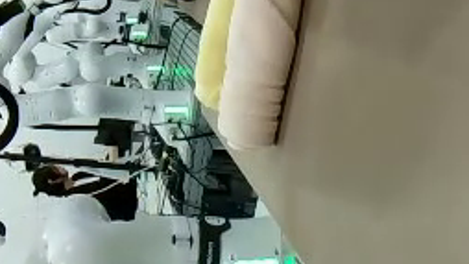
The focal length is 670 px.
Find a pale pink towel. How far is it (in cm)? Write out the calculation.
Pixel: (261, 41)
Edge pixels: (228, 52), (290, 61)
Size in the image = √((290 − 228)² + (61 − 52)²) = 63 px
Physical size ≈ 7.1 cm
Distance from the camera = focal length × physical size ÷ size in the image = 670 × 7.1 ÷ 63 = 75.5 cm
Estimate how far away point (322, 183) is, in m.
0.638
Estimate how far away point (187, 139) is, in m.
2.275
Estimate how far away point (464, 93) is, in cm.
42.2
